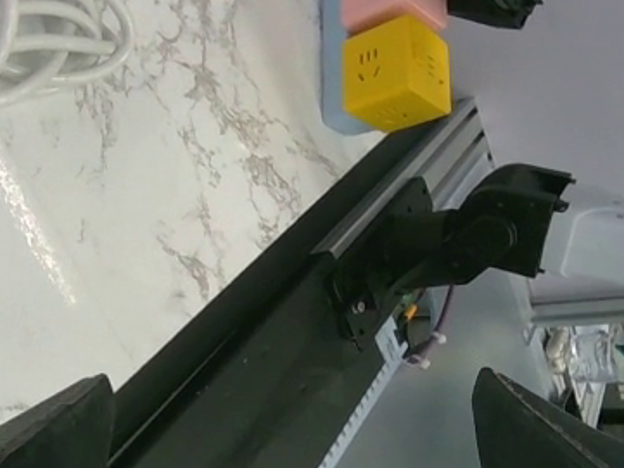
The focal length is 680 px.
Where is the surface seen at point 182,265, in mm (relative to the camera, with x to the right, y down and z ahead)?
(-76, 19, 396)

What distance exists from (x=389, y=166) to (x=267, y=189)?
19.6cm

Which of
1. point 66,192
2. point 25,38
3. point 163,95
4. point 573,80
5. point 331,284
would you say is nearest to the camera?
point 25,38

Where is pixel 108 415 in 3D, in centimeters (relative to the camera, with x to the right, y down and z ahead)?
(-4.3, 3.8, 13.9)

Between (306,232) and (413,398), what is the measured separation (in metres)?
0.194

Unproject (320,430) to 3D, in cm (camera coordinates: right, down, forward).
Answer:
(0.6, 14.1, 47.6)

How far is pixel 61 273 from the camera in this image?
0.328 meters

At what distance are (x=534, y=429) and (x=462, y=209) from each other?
418 mm

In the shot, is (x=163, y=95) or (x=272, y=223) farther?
(x=272, y=223)

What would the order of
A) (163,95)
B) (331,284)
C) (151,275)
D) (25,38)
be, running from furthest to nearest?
(331,284) → (163,95) → (151,275) → (25,38)

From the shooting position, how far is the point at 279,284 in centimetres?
48.3

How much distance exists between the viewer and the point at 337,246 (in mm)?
531

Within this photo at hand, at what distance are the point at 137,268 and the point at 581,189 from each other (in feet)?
1.072

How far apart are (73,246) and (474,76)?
59.5 centimetres

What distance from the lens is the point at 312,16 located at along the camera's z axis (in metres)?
0.551

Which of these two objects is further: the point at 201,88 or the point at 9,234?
the point at 201,88

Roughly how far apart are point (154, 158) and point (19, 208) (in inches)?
3.67

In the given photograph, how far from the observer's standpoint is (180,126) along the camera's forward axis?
0.411 meters

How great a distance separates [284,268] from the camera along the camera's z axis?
0.488 metres

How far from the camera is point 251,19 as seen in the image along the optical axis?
485 mm

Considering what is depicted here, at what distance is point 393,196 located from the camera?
24.01 inches

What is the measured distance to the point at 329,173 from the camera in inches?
21.24

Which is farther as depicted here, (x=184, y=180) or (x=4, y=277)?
(x=184, y=180)
